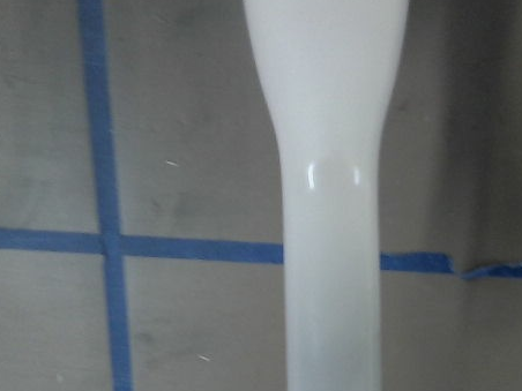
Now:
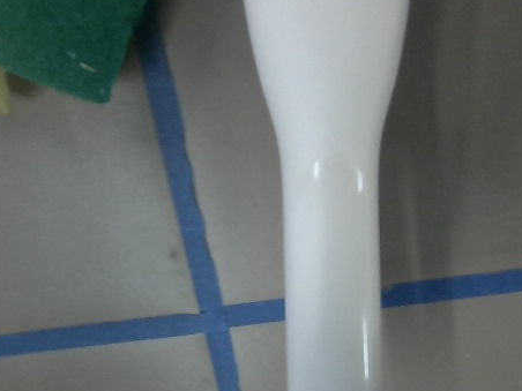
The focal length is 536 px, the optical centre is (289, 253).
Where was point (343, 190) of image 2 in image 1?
moved
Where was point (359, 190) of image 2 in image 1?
moved
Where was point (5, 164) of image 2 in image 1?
out of view
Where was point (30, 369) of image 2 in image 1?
out of view
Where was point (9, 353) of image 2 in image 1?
out of view
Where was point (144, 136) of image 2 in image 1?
out of view
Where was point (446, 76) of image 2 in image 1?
out of view
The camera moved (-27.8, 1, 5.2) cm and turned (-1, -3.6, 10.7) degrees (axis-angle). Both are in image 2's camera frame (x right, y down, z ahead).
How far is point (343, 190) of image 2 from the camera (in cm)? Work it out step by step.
Same point in image 1: it moved, so can't triangulate
Depth ≈ 12.8 cm
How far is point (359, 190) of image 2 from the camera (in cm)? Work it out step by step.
Same point in image 1: it moved, so can't triangulate
Depth ≈ 12.8 cm
